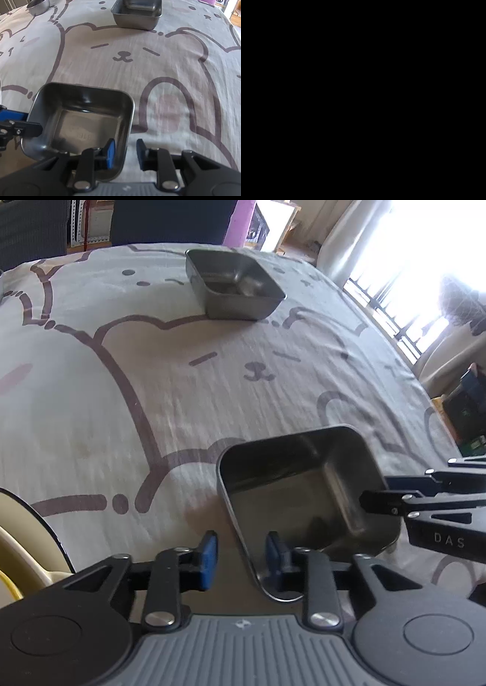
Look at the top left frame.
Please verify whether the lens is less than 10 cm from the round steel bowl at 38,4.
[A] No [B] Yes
[A] No
